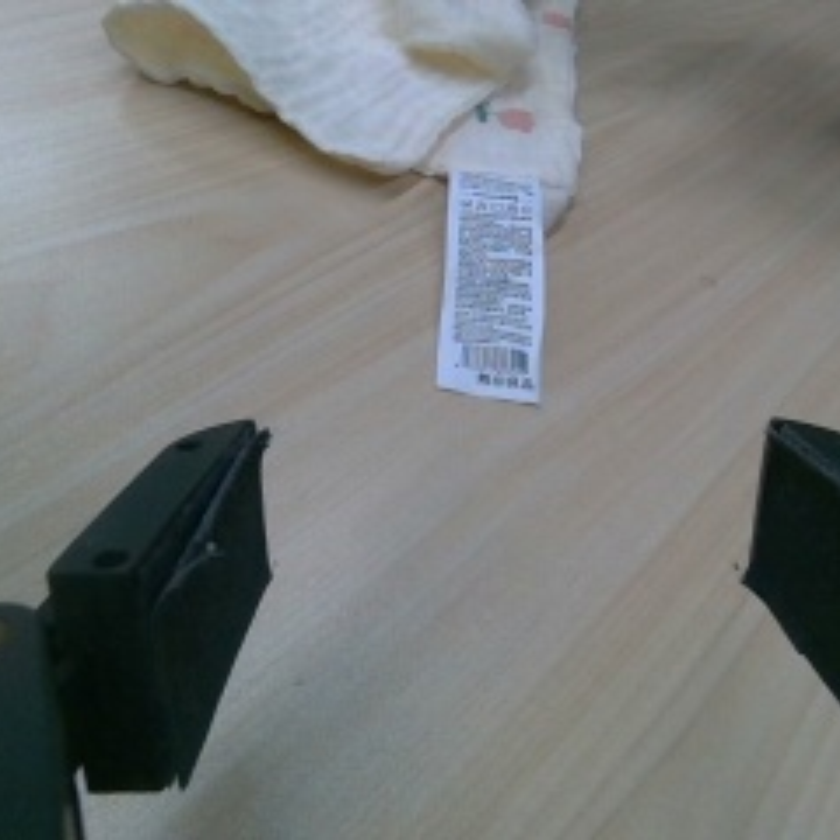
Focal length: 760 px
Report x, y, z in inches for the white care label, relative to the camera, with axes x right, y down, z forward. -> (0.6, -1.0, 8.2)
